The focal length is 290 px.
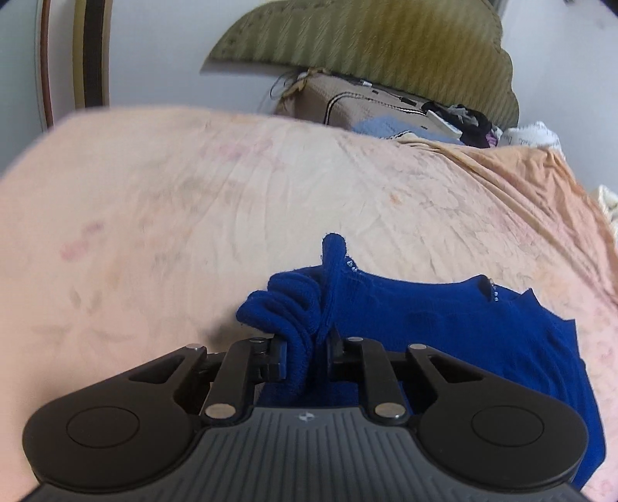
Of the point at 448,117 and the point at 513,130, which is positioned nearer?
the point at 513,130

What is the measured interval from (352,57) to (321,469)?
53.34 inches

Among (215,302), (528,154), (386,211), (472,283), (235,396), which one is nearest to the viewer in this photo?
(235,396)

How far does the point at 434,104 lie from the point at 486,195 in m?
0.742

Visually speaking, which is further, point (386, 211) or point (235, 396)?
point (386, 211)

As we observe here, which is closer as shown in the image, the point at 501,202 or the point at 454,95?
the point at 501,202

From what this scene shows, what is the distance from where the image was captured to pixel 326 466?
0.148 feet

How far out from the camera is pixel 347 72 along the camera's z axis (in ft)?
3.563

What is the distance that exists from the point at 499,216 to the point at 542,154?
395 millimetres

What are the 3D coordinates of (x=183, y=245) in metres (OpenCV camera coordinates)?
(-0.103, -0.010, 0.229)

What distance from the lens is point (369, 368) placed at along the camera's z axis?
0.079 metres

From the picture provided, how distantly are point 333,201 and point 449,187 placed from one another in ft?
0.854

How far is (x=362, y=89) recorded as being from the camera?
1.019 meters

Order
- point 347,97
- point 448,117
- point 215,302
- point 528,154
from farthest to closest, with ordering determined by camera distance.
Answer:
point 448,117, point 347,97, point 528,154, point 215,302

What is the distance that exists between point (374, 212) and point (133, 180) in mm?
276

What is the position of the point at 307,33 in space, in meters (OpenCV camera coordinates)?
(0.006, -0.894, 0.903)

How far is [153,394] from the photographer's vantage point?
0.062m

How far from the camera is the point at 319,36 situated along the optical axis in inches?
36.48

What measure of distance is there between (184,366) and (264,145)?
35.7cm

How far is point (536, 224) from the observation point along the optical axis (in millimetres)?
434

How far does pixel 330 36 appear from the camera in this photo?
3.058 ft

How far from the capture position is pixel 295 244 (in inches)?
10.32

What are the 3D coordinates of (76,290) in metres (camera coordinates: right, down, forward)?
(-0.176, 0.025, 0.170)
